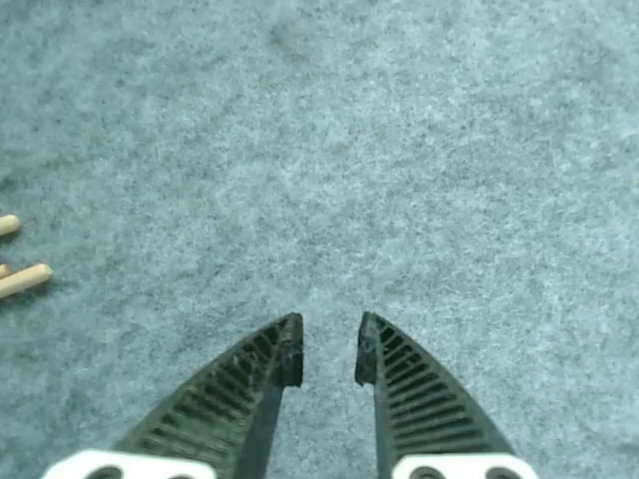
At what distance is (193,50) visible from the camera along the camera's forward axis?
0.171 m

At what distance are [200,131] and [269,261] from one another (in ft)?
0.180

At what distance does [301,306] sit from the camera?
0.147 m

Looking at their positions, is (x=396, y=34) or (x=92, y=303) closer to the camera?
(x=92, y=303)

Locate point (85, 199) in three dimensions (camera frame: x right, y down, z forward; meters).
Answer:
(-0.084, -0.014, 0.155)

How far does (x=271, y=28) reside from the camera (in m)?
0.174

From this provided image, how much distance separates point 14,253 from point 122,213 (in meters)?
0.037

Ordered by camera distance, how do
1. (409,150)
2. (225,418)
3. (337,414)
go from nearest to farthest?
1. (225,418)
2. (337,414)
3. (409,150)

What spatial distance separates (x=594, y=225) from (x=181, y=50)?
163 mm

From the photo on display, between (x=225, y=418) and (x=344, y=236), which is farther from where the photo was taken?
(x=344, y=236)

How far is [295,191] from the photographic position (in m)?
0.157

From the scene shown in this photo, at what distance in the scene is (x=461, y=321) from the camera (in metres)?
0.148

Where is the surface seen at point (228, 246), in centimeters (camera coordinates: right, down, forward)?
(-3.5, 0.2, 15.1)

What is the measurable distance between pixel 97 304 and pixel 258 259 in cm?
5.3

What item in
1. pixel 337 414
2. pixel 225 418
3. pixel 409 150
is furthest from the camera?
pixel 409 150

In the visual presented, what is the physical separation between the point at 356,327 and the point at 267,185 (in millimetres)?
58

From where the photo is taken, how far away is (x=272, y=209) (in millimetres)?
155

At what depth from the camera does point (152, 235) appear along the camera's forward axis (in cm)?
15.2

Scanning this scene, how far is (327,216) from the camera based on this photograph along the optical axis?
155mm

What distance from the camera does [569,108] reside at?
0.168 meters

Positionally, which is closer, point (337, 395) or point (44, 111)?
point (337, 395)

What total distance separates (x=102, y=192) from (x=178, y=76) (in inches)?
2.01

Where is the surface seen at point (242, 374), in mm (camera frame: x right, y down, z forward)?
(-19, 28, 94)
